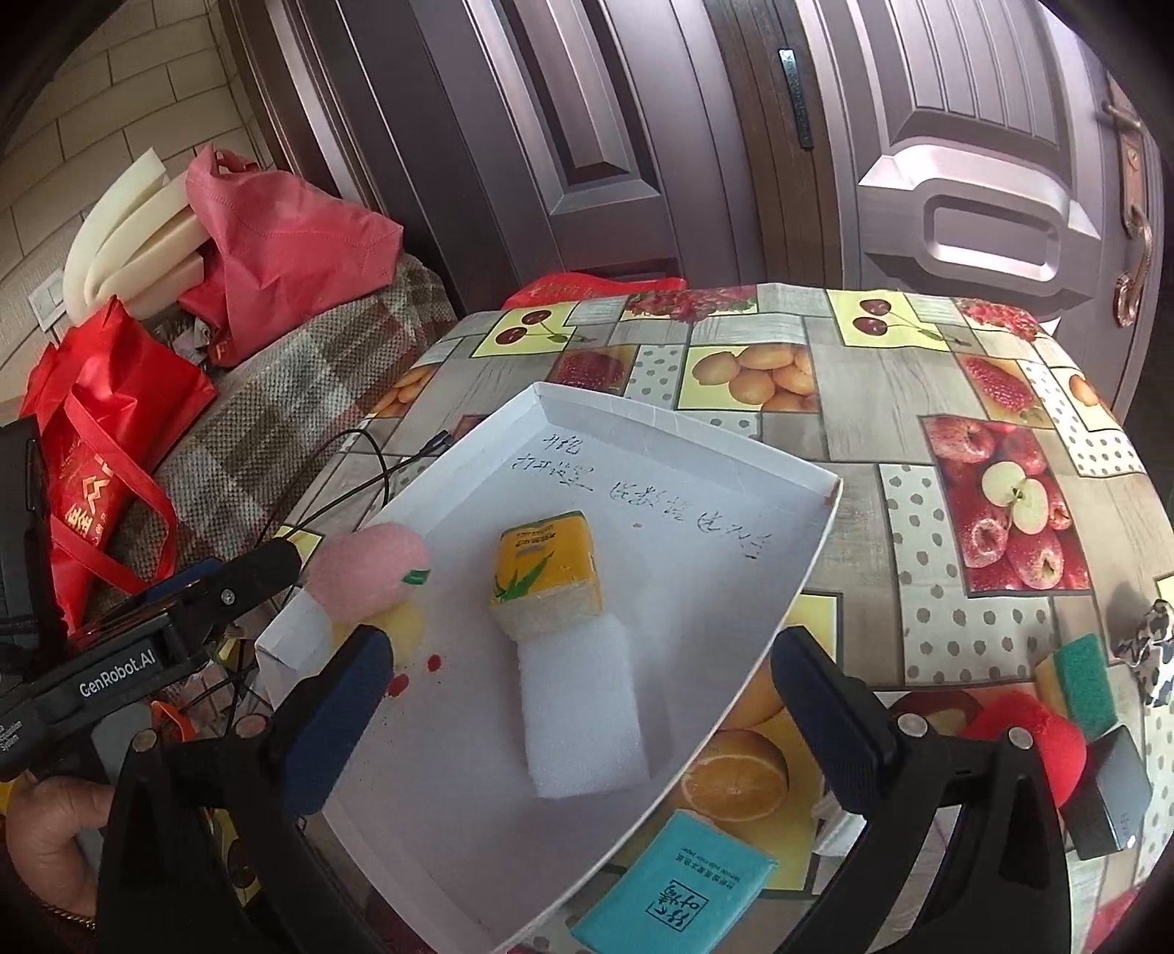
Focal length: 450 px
the yellow tissue pack near (544, 581) aperture needed: 0.05 metres.
the white foam block near (585, 743) vs the pink plush toy near (365, 571) nearer: The white foam block.
est. distance the white foam block near (585, 743) to the yellow tissue pack near (544, 581): 0.08 metres.
